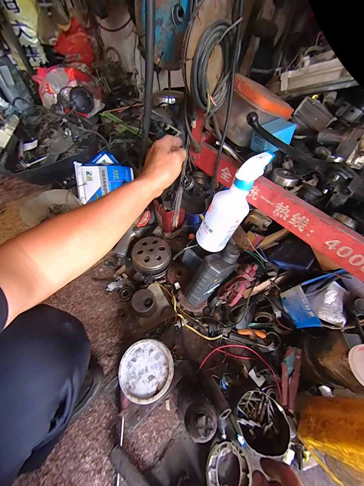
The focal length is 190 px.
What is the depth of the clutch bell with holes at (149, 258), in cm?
67.0
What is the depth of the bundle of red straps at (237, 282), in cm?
55.6
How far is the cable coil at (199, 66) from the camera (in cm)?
27.0
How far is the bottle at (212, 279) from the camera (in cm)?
55.9
